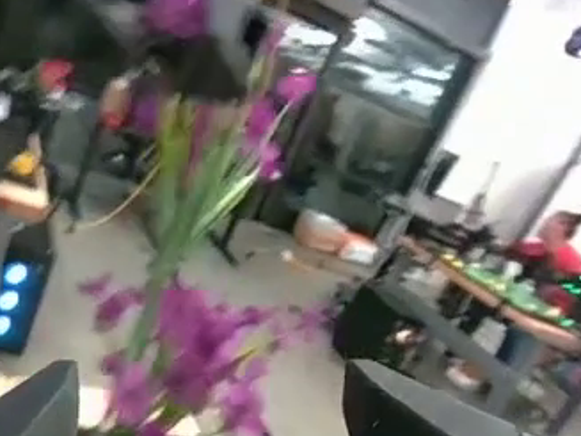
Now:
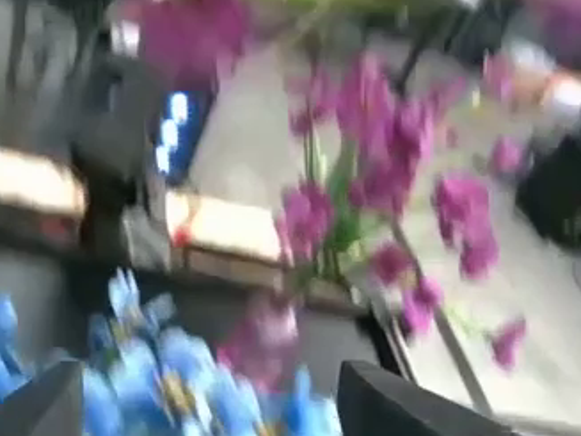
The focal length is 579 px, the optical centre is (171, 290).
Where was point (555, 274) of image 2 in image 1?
hidden
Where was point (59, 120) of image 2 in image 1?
out of view
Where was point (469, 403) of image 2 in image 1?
out of view
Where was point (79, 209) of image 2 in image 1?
out of view
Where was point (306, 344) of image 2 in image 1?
out of view
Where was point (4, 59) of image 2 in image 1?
out of view
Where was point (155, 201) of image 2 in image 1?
out of view
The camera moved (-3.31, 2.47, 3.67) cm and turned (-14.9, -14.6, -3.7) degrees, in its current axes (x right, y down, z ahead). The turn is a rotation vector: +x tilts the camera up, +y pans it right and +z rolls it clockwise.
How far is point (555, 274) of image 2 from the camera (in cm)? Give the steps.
Match in image 1: hidden, so can't triangulate
Estimated depth ≈ 288.5 cm
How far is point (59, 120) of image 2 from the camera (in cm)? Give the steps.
Match in image 1: out of view, so can't triangulate
Estimated depth ≈ 229.1 cm
